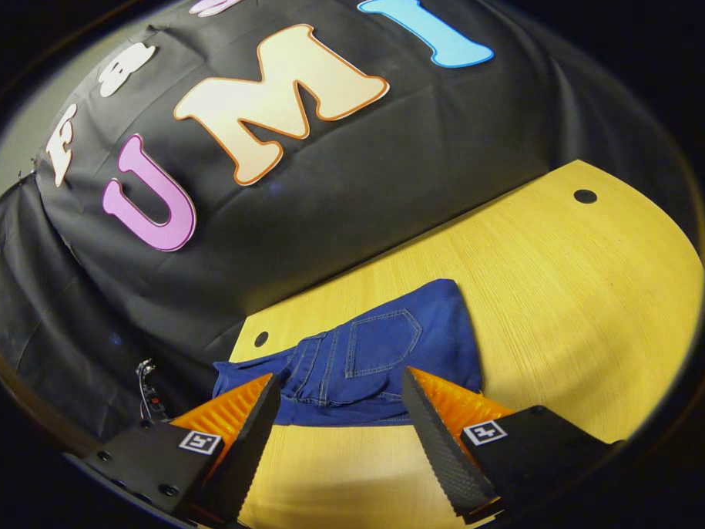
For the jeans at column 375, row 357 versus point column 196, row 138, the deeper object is point column 196, row 138.
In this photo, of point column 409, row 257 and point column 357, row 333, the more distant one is point column 409, row 257.
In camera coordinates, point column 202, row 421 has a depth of 2.9 inches.
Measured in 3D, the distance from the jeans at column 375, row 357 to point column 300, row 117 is 19.4 inches.
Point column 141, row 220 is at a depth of 18.6 inches.
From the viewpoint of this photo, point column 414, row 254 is 21.1 inches away.
